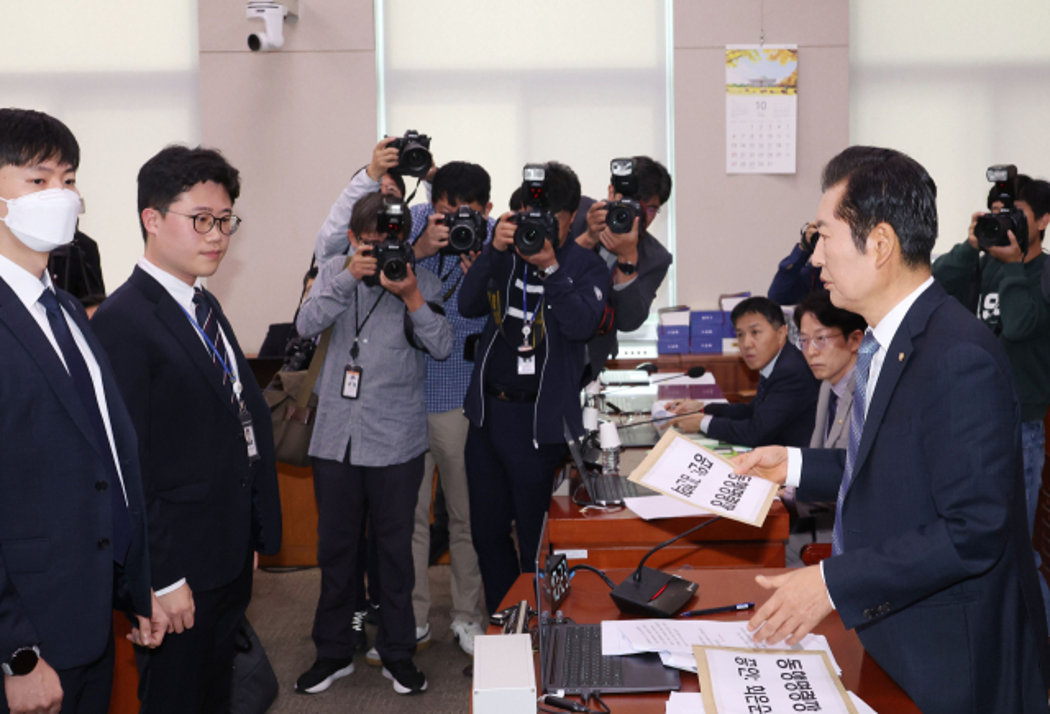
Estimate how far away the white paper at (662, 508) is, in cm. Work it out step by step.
Opposite edges: (623, 500), (711, 514)
True size ≈ 23.1 cm
Size in pixels = √((711 − 623)² + (514 − 500)²) = 89 px
Focal length ≈ 890 px
Depth = focal length × true size ÷ size in pixels = 890 × 23.1 ÷ 89 = 231.0 cm
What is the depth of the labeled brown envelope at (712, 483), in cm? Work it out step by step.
Opposite edges: (647, 454), (769, 509)
True size ≈ 26.0 cm
Size in pixels = √((769 − 647)² + (509 − 454)²) = 134 px
Depth = focal length × true size ÷ size in pixels = 890 × 26.0 ÷ 134 = 172.7 cm
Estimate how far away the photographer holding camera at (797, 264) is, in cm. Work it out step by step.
Opposite edges: (815, 225), (769, 297)
True size ≈ 40.2 cm
Size in pixels = √((815 − 769)² + (297 − 225)²) = 85 px
Depth = focal length × true size ÷ size in pixels = 890 × 40.2 ÷ 85 = 420.9 cm
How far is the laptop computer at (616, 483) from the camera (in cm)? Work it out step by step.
Opposite edges: (565, 428), (655, 495)
True size ≈ 31.0 cm
Size in pixels = √((655 − 565)² + (495 − 428)²) = 112 px
Depth = focal length × true size ÷ size in pixels = 890 × 31.0 ÷ 112 = 246.3 cm
